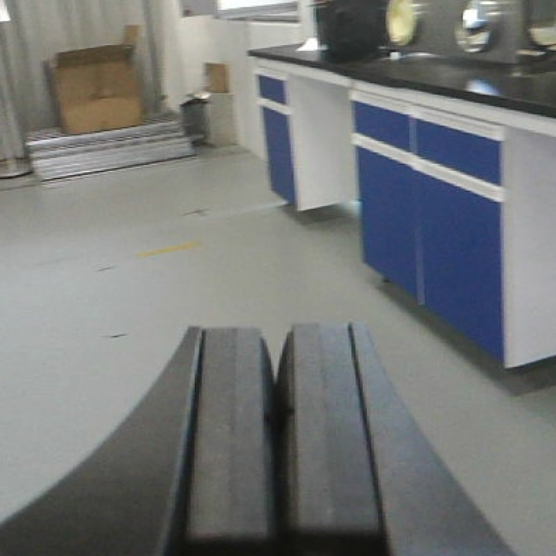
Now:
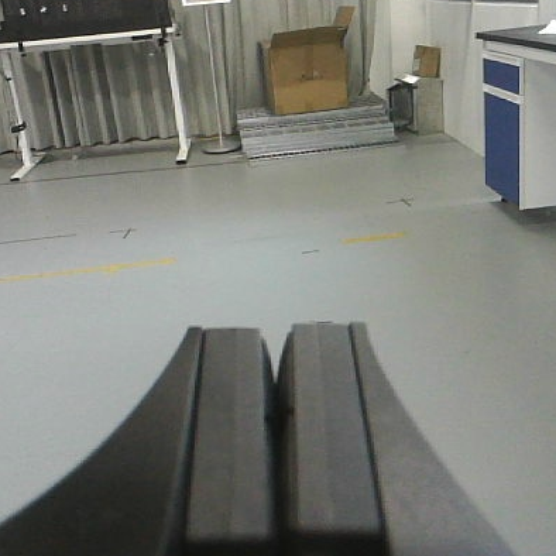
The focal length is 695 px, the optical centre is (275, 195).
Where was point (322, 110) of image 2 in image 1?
[117, 128]
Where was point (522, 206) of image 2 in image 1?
[301, 208]
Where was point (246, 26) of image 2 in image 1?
[29, 45]
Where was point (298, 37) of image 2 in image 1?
[83, 56]
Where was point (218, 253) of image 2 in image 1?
[6, 281]
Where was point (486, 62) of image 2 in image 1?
[258, 78]
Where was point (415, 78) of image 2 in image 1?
[207, 93]
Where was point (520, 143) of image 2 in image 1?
[292, 150]
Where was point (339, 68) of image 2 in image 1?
[130, 86]
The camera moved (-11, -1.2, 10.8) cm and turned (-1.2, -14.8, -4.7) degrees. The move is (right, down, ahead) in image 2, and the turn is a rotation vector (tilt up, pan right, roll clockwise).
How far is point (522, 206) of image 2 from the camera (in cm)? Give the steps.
Same point in image 1: (301, 208)
Lens distortion: small
Without the rotation = (301, 208) rotated by (1.2, 14.8, 4.7) degrees = (486, 203)
Parallax in x = 486 - 522 = -36 px
Pixels from centre = 486 - 275 = 211 px
Depth = (focal length · move right - pixels from centre · move ahead) / parallax = (695 · (-11) - 211 · 10.8) / (-36) = (-7645 - 2278.8) / (-36) = -9923.8 / (-36) = 275.7 cm
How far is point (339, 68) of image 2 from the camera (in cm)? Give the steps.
Same point in image 1: (130, 86)
Lens distortion: small
Without the rotation = (130, 86) rotated by (1.2, 14.8, 4.7) degrees = (321, 69)
Parallax in x = 321 - 339 = -18 px
Pixels from centre = 321 - 275 = 46 px
Depth = (focal length · move right - pixels from centre · move ahead) / parallax = (695 · (-11) - 46 · 10.8) / (-18) = (-7645 - 496.8) / (-18) = -8141.8 / (-18) = 452.3 cm
